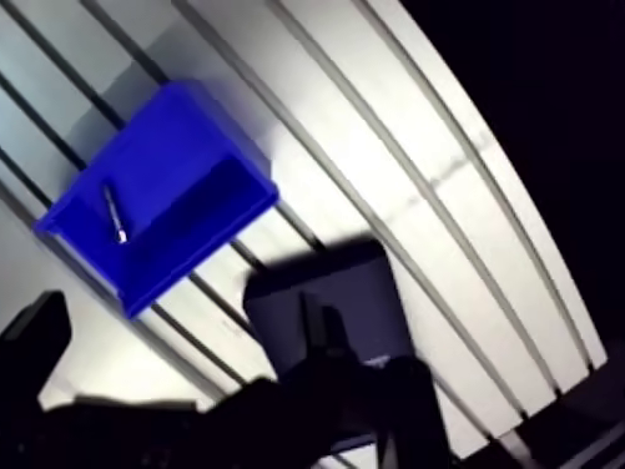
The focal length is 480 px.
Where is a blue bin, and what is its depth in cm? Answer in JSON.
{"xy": [181, 166], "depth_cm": 37.0}
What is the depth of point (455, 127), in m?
0.36
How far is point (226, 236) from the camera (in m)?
0.32
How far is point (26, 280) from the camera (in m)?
0.40
